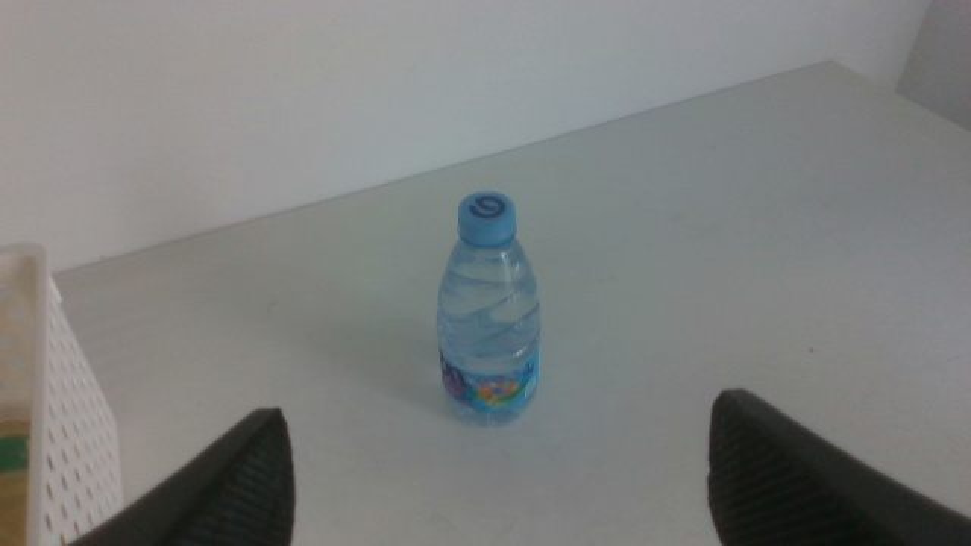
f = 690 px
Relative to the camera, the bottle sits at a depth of 40 centimetres.
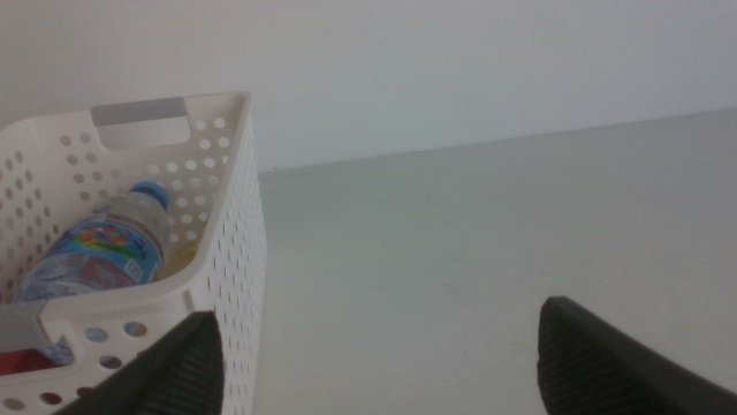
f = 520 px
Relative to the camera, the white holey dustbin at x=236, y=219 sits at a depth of 31 centimetres.
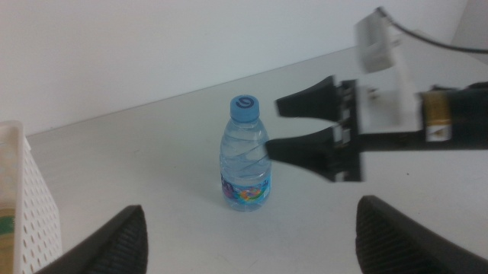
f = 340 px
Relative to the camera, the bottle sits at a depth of 41 centimetres.
